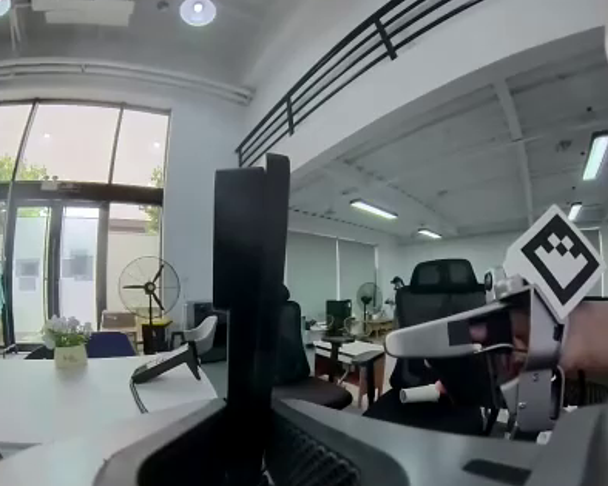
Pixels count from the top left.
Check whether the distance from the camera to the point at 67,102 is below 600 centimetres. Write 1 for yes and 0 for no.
1
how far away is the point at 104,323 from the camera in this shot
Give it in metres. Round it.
2.25
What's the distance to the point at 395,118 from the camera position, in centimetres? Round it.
192
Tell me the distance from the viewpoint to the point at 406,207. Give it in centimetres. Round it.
465
